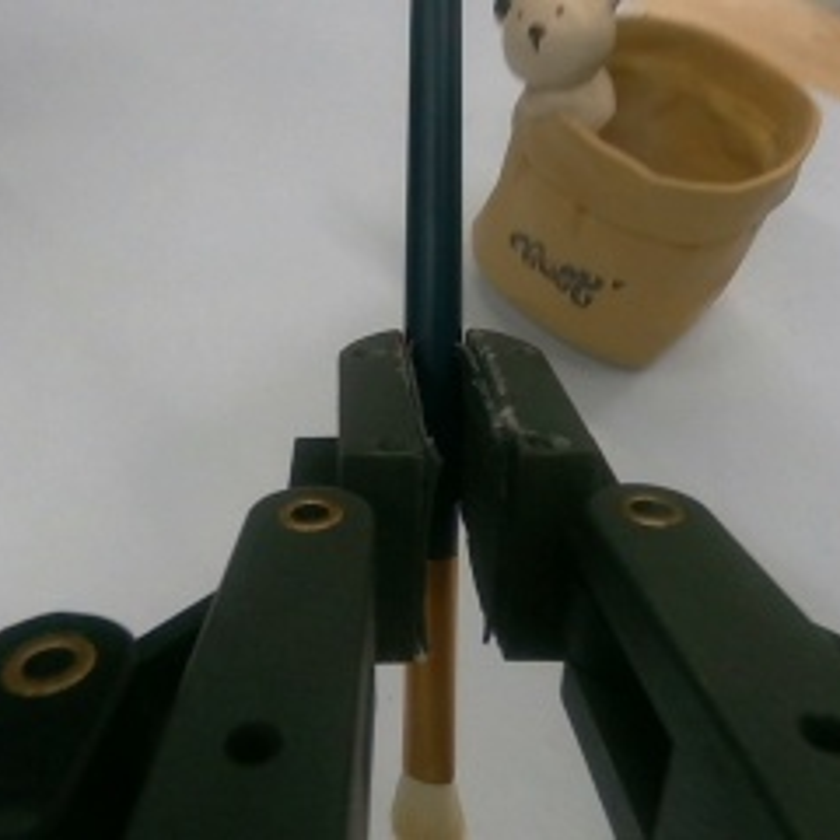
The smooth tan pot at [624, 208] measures 6.6 centimetres across.
